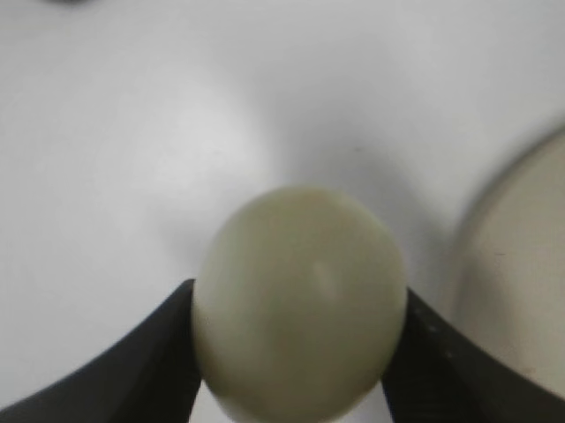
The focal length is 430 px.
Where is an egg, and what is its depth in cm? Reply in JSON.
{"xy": [298, 306], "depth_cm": 9.5}
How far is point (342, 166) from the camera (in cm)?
21.9
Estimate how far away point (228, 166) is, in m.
0.21
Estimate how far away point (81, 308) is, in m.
0.21
